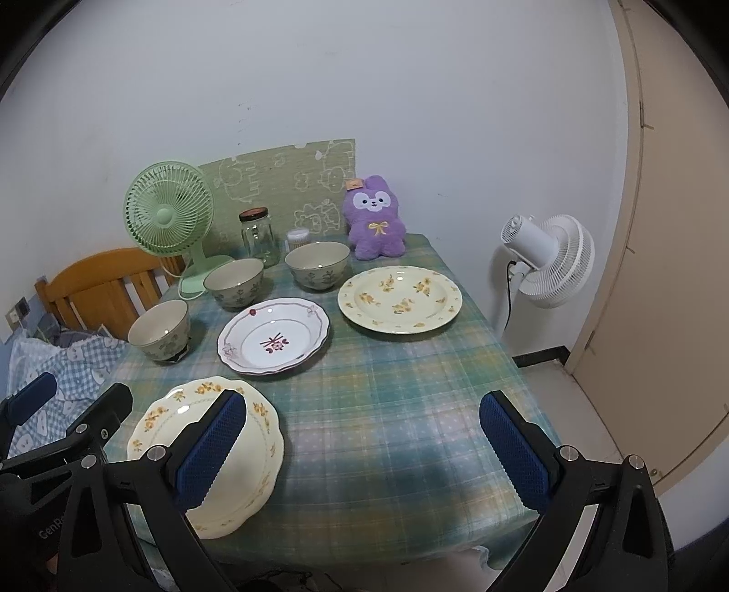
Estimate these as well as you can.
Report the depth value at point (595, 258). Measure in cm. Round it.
89 centimetres
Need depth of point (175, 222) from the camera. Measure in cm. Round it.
46 centimetres
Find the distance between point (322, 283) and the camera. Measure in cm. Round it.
51 centimetres
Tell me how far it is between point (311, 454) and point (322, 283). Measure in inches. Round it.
12 inches
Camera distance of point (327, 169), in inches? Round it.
26 inches
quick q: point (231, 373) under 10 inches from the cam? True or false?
False
